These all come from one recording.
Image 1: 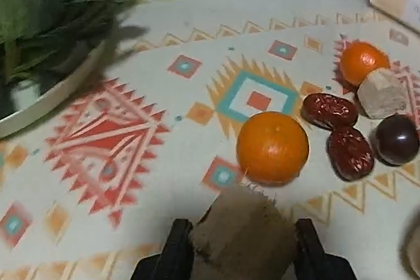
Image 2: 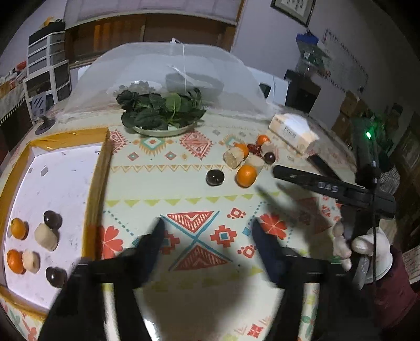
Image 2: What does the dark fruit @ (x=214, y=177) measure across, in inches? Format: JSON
{"result_in": 1.2}
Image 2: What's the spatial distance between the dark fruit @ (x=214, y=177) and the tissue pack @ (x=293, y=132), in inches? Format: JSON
{"result_in": 11.7}
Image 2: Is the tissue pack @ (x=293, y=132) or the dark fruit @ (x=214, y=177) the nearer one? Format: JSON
{"result": "dark fruit"}
